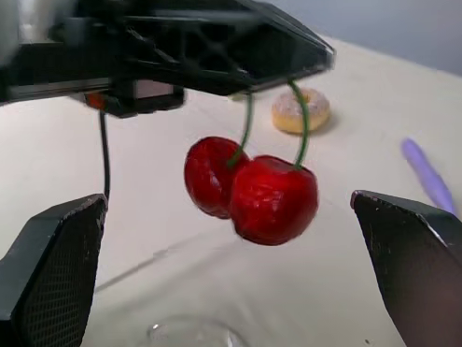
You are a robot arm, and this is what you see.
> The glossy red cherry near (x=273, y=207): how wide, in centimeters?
Something like 2.5 cm.
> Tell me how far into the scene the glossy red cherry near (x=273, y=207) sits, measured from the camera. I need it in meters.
The camera is 0.099 m from the glossy red cherry near (x=273, y=207).
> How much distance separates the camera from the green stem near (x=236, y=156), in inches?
5.1 in from the camera.
